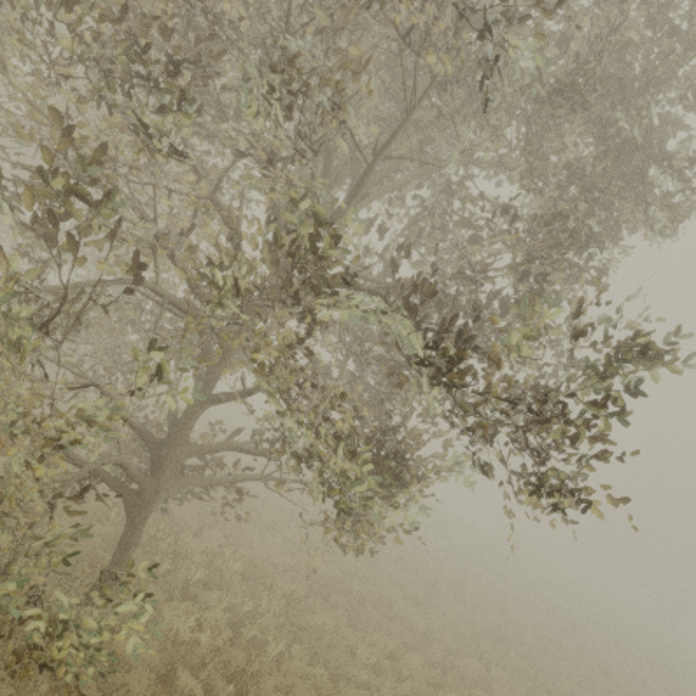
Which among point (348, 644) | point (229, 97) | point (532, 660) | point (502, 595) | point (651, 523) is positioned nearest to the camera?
point (229, 97)

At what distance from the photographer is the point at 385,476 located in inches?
269

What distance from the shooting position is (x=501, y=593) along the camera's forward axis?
2207cm

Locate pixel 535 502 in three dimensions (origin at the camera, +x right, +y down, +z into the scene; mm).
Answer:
(1428, 1182, 3997)

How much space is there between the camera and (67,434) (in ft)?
13.9

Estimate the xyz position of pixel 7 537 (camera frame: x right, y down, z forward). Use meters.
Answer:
(-3.15, 1.82, 5.38)

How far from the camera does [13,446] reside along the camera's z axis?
4210mm

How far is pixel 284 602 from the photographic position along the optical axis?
10464 millimetres

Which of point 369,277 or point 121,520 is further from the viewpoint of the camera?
point 121,520

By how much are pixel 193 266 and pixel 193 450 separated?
3009 millimetres

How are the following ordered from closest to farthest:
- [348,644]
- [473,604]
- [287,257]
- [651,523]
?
1. [287,257]
2. [348,644]
3. [473,604]
4. [651,523]

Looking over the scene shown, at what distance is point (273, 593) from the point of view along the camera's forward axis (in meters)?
10.8

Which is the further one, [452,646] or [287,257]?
[452,646]

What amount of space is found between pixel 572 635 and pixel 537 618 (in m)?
3.35

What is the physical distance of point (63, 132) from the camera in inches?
191

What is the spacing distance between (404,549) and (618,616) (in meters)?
23.9

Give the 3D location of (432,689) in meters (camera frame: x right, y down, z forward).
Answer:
(1.75, 7.07, 10.63)

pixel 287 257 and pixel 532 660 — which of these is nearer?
pixel 287 257
